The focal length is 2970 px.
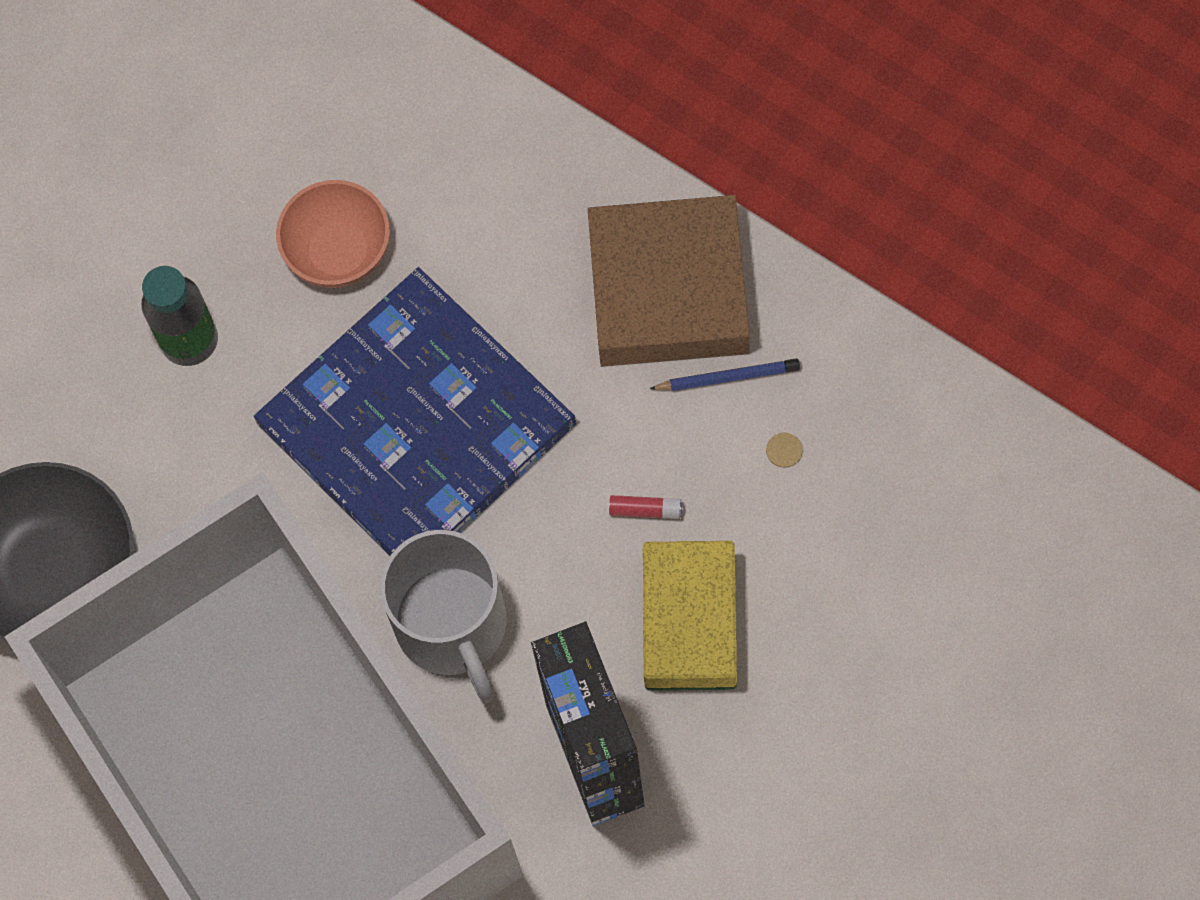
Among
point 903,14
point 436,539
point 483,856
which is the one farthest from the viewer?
point 903,14

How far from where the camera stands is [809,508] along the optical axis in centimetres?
207.3

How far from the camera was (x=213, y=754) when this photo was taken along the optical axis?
6.660 ft

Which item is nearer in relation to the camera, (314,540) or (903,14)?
(314,540)

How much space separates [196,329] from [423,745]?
13.93 inches

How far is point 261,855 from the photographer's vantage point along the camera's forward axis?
2005mm

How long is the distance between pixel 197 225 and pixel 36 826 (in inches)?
17.84

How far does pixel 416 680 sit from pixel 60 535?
0.275 m

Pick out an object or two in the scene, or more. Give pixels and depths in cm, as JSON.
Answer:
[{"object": "bowl", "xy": [333, 233], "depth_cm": 215.4}, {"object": "battery", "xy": [645, 507], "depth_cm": 206.4}]

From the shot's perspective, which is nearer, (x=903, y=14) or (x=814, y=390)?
(x=814, y=390)

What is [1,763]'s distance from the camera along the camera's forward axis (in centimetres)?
203.8

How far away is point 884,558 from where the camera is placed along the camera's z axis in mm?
2059

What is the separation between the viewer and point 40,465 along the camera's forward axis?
2070 millimetres

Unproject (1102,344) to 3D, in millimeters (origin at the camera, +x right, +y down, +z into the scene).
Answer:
(482, -101, 2845)

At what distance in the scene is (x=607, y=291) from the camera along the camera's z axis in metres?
2.095

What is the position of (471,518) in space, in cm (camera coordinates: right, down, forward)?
(-9.0, 4.8, 207.3)

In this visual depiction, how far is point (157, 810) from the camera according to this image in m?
2.019

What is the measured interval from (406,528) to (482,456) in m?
0.074
